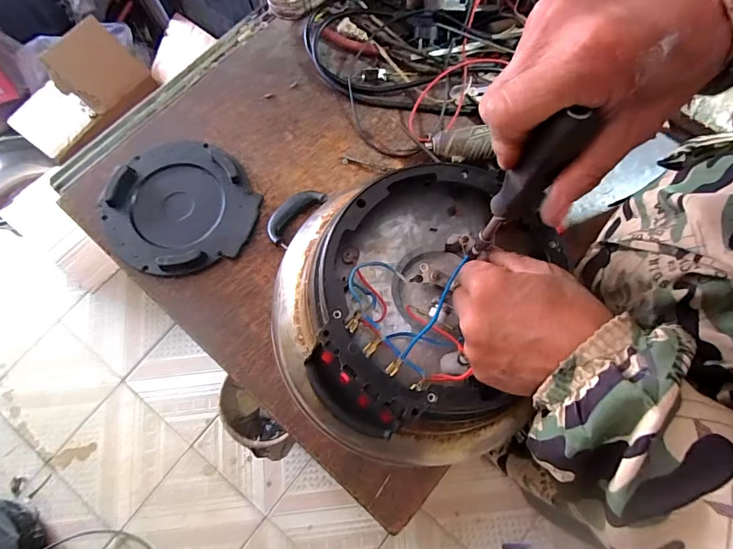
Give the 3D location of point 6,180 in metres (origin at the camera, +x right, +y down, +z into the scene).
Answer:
(-1.208, -0.316, 1.404)

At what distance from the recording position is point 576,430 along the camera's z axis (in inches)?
9.04

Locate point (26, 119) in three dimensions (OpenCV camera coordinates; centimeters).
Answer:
(-95.4, -43.4, 117.2)

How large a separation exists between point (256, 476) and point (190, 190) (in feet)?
3.12

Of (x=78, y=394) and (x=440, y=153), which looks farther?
(x=78, y=394)

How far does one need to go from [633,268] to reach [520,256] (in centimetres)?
12.7

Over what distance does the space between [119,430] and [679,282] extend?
1.44 m

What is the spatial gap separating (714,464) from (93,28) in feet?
5.16

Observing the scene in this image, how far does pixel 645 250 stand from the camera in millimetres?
353

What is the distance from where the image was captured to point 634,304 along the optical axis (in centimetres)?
34.4

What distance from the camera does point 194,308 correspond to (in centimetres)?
50.8

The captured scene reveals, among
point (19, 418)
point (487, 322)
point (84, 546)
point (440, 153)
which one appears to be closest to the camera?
point (487, 322)

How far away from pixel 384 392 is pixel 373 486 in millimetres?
217

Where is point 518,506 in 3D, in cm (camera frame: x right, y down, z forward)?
(43.4, 66.1, 116.1)

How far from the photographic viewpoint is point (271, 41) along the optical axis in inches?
24.23

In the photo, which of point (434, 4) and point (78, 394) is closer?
point (434, 4)

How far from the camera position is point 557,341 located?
250 mm

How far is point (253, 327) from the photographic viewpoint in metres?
0.49

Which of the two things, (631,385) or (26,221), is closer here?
(631,385)

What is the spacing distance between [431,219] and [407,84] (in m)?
0.30

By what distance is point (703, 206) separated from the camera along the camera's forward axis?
326 millimetres

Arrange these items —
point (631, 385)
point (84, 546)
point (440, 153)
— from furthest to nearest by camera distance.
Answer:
1. point (84, 546)
2. point (440, 153)
3. point (631, 385)

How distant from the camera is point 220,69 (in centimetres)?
60.5
